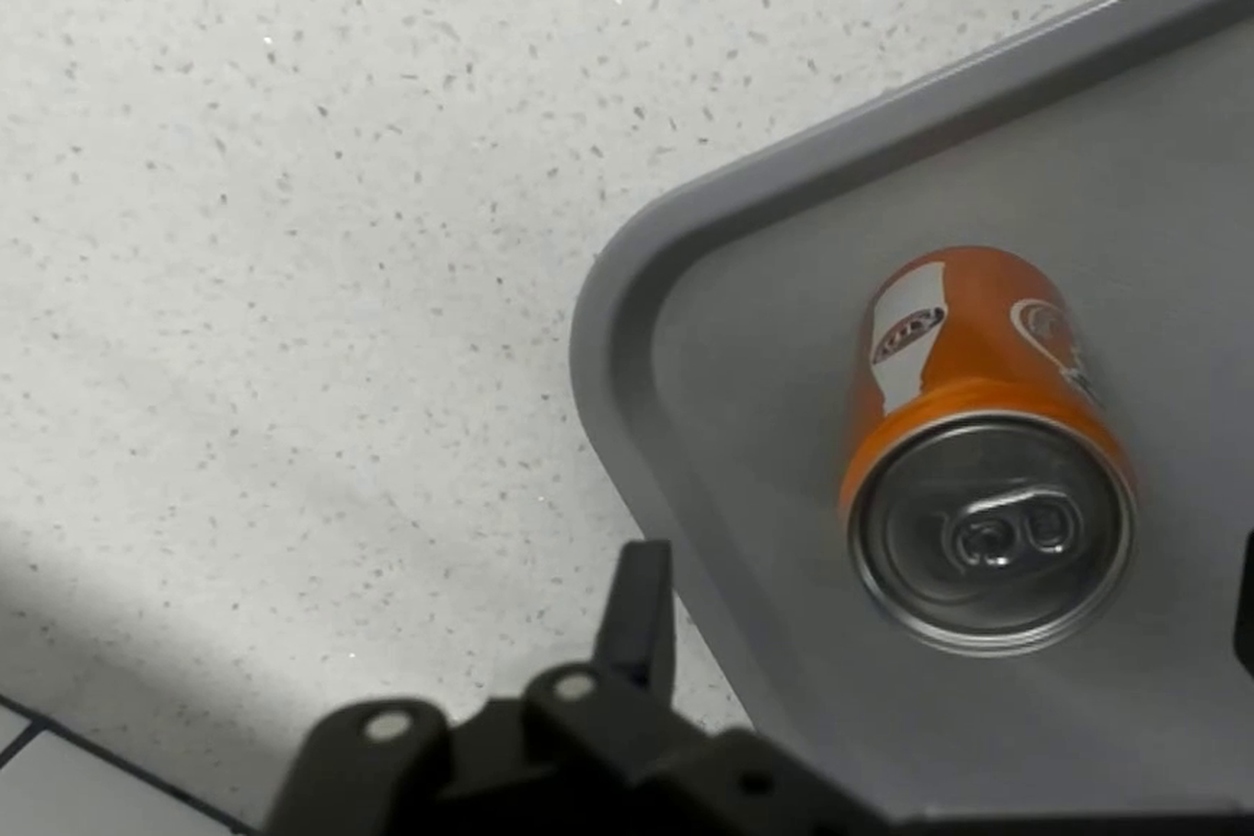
How much jaw opening does the can require in metres? 0.052
How far away from the viewer does the can sit in metres? 0.193
